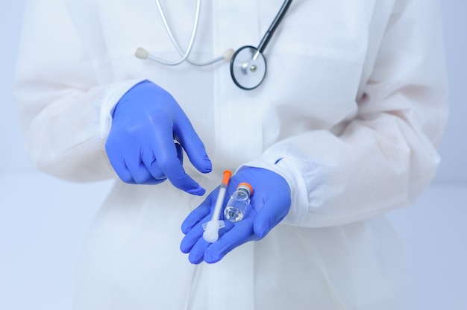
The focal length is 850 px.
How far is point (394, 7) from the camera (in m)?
1.16
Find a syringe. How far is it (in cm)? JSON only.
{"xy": [216, 214], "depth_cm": 99.6}
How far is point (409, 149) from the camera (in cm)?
114.6
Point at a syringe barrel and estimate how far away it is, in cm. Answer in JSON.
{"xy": [219, 202], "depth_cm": 100.8}
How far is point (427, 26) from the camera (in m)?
1.17
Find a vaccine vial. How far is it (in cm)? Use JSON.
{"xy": [238, 203], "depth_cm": 100.5}
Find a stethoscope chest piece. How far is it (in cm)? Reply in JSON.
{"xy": [248, 68], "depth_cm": 106.4}
